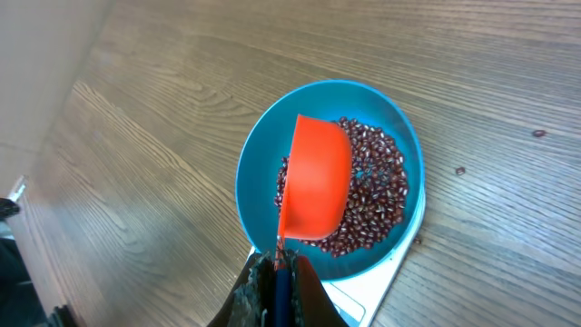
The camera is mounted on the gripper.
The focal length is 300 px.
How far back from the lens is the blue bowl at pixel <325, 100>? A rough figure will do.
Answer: approximately 28 centimetres
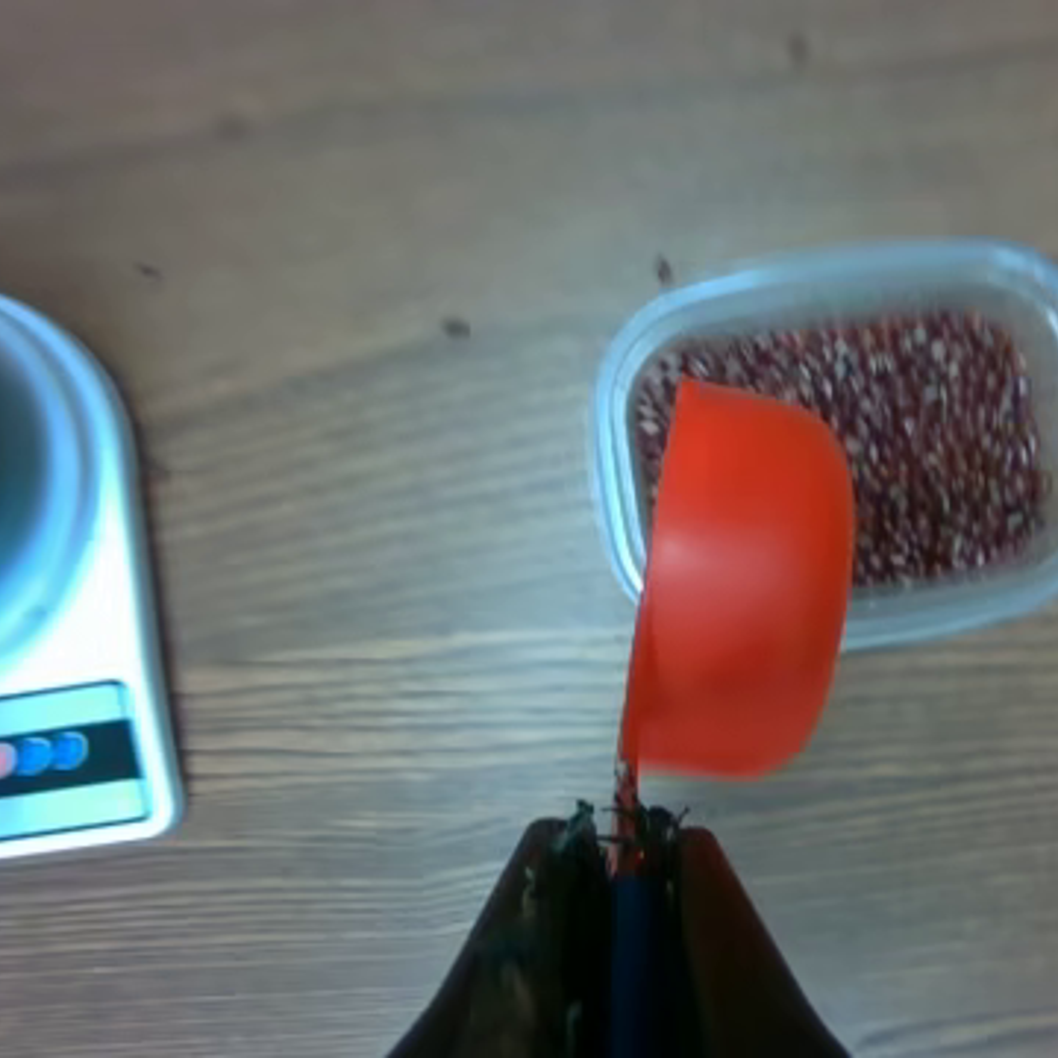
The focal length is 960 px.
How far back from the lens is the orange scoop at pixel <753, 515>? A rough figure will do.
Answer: approximately 13 centimetres
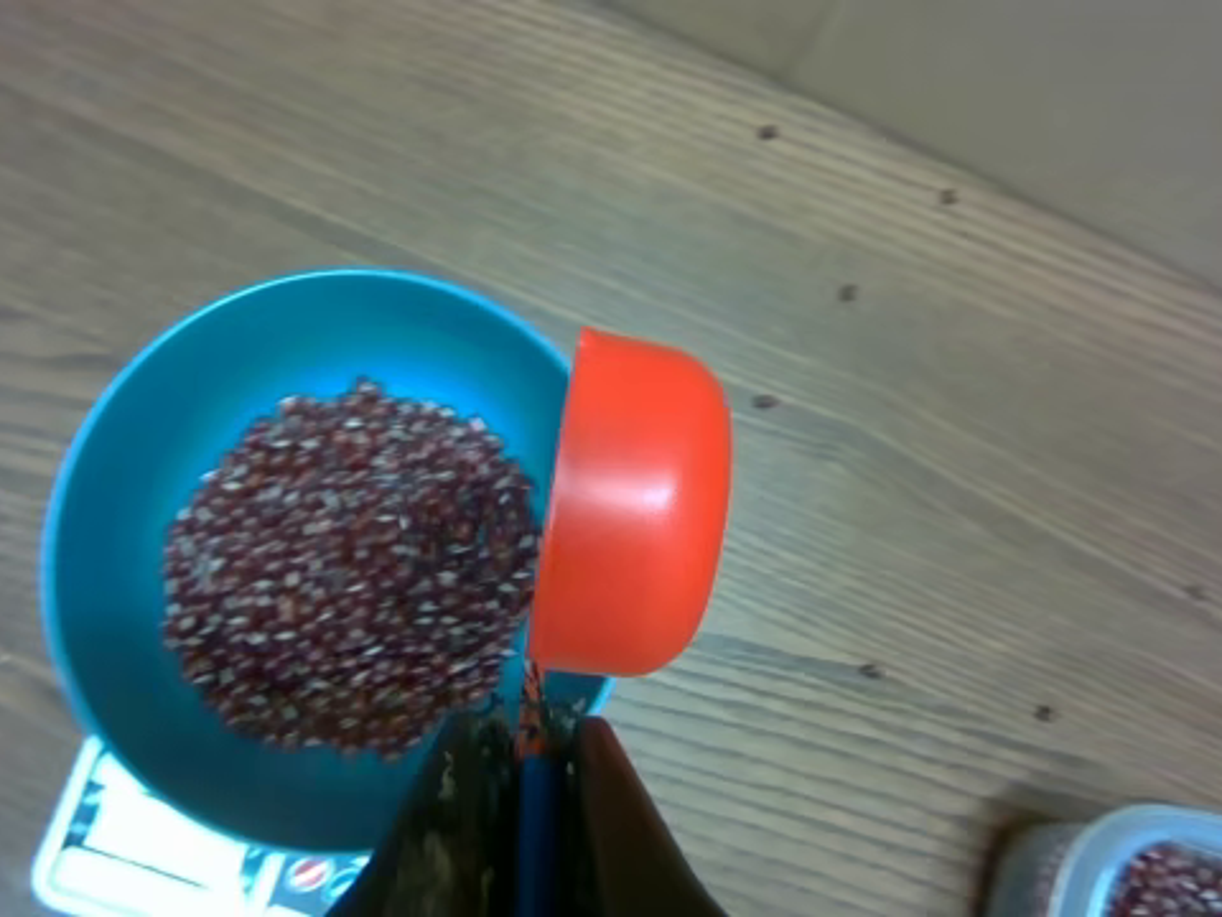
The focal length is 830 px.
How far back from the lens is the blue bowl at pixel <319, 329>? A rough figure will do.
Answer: approximately 27 centimetres
